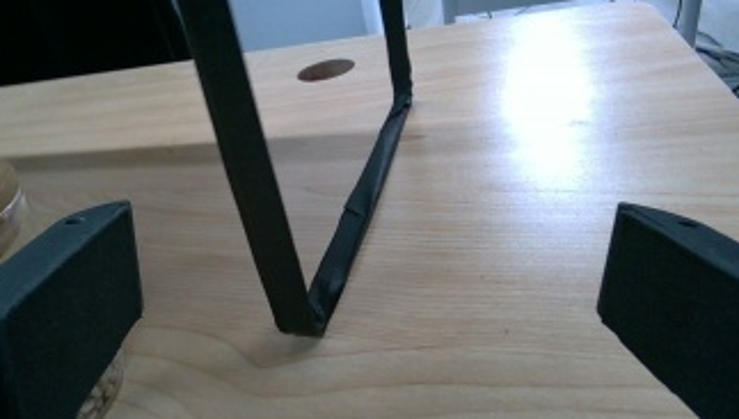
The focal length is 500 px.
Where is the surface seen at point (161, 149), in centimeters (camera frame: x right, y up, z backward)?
(-14.6, 4.2, -33.5)

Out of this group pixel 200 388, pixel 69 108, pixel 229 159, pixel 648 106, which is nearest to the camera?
pixel 229 159

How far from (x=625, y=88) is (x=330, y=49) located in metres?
0.26

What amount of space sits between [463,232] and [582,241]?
0.04 m

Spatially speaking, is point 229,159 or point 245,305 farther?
point 245,305

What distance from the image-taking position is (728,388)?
0.07 m

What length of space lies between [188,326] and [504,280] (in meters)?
0.12

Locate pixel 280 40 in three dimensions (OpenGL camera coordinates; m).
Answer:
(-0.334, 0.632, -1.806)

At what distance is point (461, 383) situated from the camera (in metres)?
0.15

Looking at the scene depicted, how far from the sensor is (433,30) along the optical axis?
0.45 meters

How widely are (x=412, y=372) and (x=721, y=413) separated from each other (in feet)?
0.32

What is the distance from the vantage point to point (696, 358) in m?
0.07

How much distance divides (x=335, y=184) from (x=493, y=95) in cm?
12.5

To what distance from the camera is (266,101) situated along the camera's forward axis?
0.38 metres

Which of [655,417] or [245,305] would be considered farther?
[245,305]

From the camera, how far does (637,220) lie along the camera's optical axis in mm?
83

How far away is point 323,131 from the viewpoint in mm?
315

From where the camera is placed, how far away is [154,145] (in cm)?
34.5

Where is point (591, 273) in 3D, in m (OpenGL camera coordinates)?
(0.077, -0.022, -0.182)

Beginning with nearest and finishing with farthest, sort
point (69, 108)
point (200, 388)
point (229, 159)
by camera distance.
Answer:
point (229, 159) < point (200, 388) < point (69, 108)

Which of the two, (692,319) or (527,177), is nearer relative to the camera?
(692,319)

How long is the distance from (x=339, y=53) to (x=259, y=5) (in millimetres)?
1479

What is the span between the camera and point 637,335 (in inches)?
3.41
